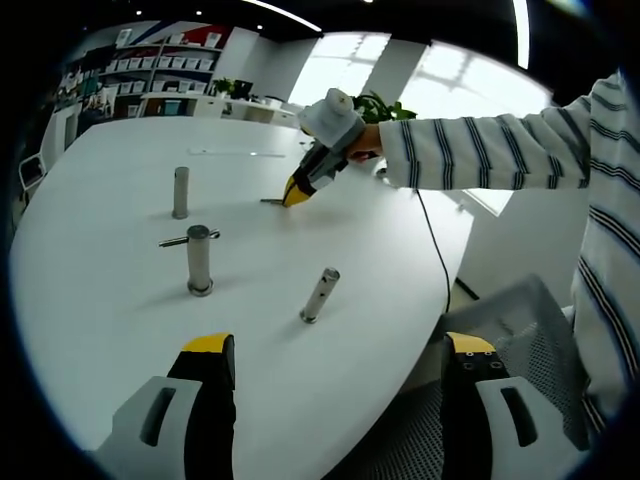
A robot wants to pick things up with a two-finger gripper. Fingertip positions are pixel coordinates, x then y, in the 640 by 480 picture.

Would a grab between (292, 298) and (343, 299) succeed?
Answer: Yes

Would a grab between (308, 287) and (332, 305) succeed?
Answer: Yes

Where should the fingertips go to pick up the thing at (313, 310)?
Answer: [[293, 293], [341, 301]]

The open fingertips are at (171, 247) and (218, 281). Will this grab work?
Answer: Yes

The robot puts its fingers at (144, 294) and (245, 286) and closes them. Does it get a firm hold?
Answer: No

